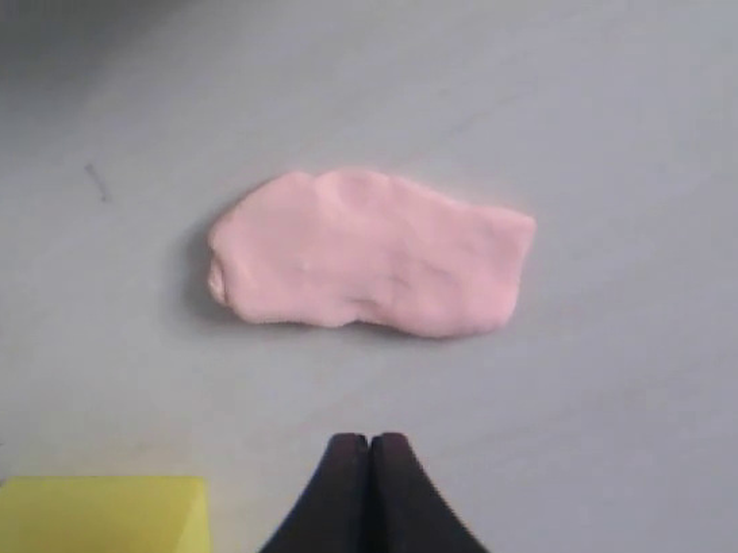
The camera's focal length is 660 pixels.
(1) How far is the clay @ (373, 268) from the end effector fingertips, in cm? Format: JSON
Solution: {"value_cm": 6.6}
